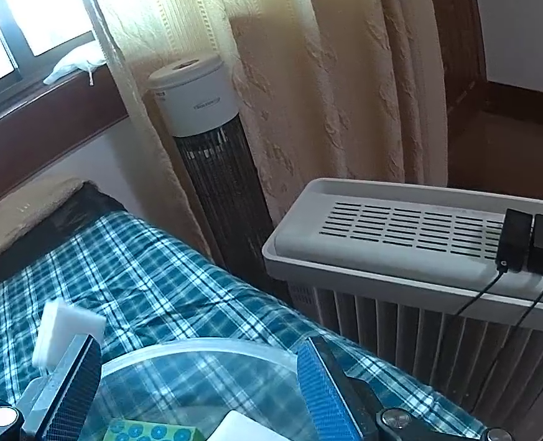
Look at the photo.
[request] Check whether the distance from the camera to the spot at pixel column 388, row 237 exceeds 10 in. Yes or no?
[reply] yes
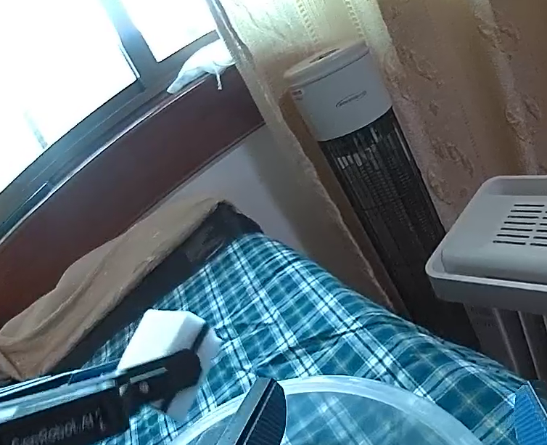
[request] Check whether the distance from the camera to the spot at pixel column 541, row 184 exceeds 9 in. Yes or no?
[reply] yes
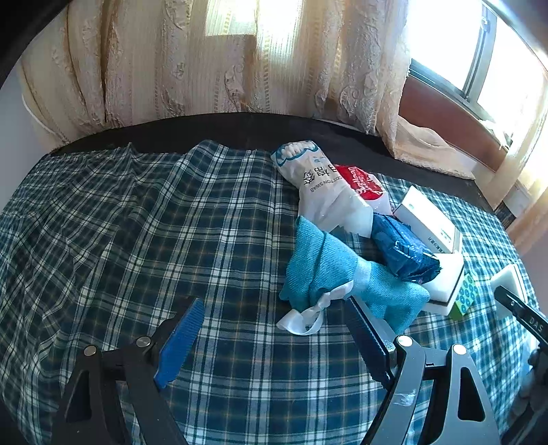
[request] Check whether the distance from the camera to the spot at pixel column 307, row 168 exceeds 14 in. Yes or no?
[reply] no
